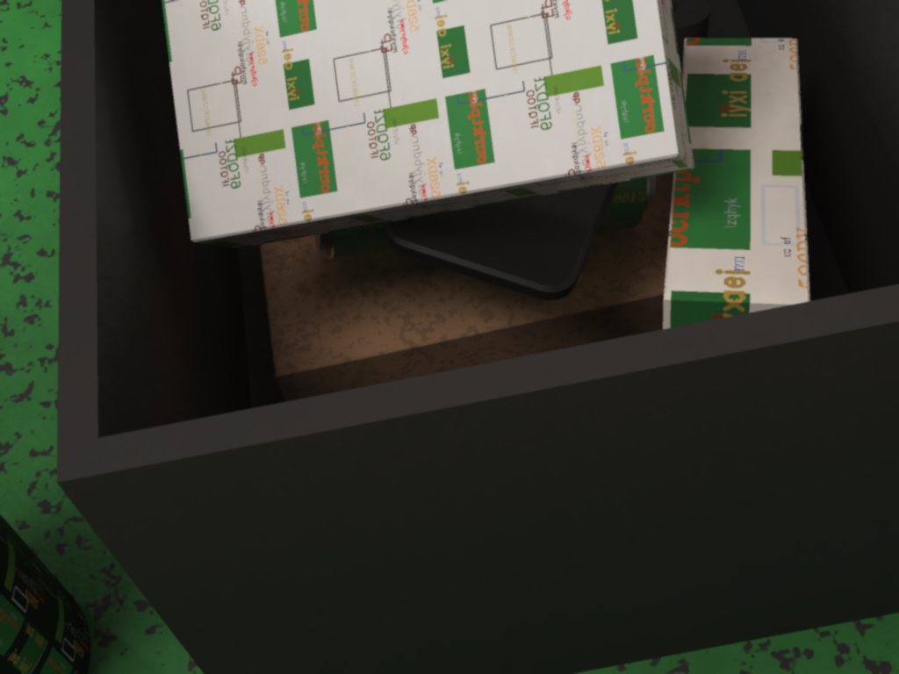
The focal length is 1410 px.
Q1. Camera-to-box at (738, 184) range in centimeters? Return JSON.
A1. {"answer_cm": 50.5}

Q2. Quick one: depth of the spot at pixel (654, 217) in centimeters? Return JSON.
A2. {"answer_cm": 59.2}

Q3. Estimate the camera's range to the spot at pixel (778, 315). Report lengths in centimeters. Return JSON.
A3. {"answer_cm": 38.2}

